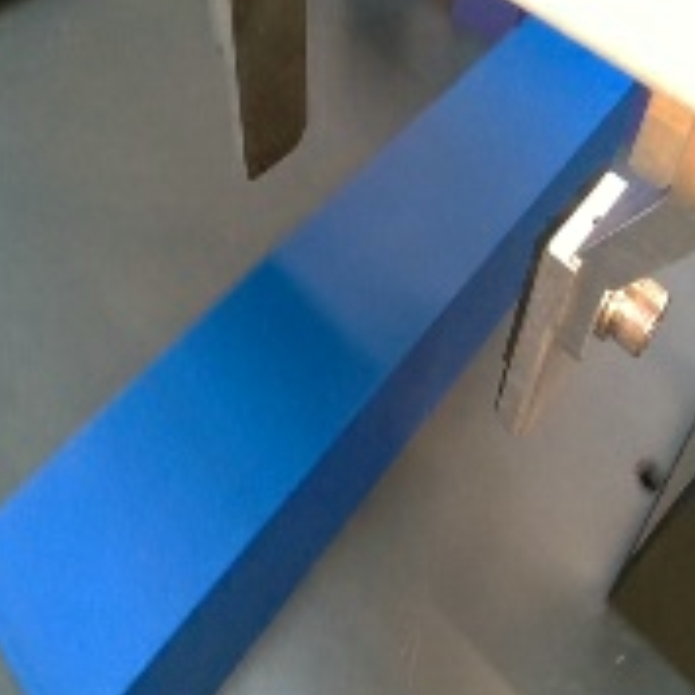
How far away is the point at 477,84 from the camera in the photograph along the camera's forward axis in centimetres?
17.8

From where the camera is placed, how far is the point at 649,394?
17.4cm

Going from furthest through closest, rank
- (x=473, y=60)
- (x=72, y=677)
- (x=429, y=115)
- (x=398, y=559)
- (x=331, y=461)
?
(x=473, y=60), (x=429, y=115), (x=398, y=559), (x=331, y=461), (x=72, y=677)

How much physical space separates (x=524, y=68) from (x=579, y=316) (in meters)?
0.088

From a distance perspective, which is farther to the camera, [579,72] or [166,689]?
[579,72]

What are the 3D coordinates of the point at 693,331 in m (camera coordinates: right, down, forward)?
(0.105, -0.004, 0.185)

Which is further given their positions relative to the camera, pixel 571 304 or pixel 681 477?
pixel 681 477

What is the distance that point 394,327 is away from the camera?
0.134 metres

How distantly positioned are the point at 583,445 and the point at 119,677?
0.123 metres

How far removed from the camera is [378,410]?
13.4cm

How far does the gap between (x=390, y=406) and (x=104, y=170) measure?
128 mm

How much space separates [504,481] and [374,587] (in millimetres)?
41

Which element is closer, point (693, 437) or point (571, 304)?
point (571, 304)

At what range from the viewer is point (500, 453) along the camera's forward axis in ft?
0.534

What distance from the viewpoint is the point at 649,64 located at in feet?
0.219

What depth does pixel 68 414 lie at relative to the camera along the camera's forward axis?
0.163m

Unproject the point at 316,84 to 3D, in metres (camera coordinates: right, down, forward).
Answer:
(-0.012, -0.075, 0.236)

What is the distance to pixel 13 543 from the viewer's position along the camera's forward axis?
10.7 cm

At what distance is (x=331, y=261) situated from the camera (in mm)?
143

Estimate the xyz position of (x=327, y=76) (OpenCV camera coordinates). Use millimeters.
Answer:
(-8, -78, 239)

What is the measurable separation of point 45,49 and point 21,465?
143 mm

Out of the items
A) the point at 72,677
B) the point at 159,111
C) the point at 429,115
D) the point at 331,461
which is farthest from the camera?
the point at 159,111

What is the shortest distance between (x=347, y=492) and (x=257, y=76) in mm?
83
